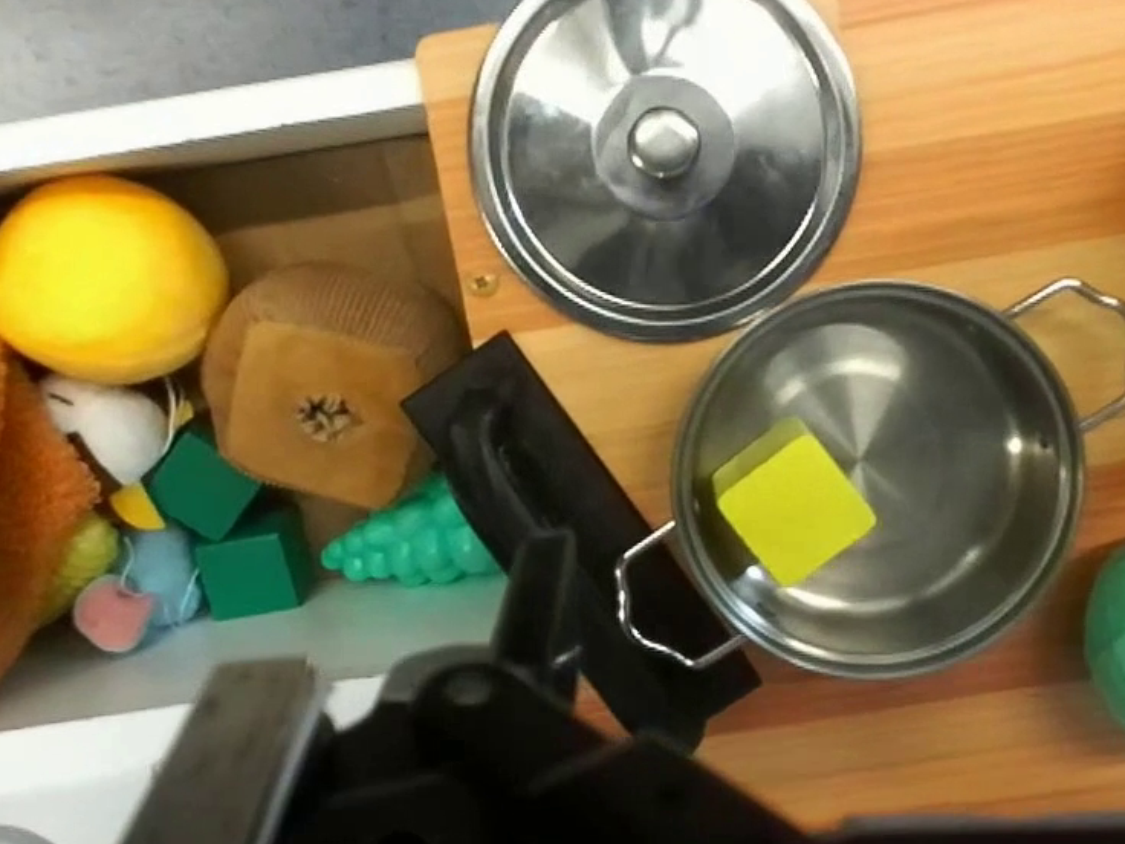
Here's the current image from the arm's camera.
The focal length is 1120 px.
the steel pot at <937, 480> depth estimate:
0.32 metres
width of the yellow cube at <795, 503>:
0.03 metres
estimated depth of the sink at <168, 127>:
0.30 metres
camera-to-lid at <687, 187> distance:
0.30 metres
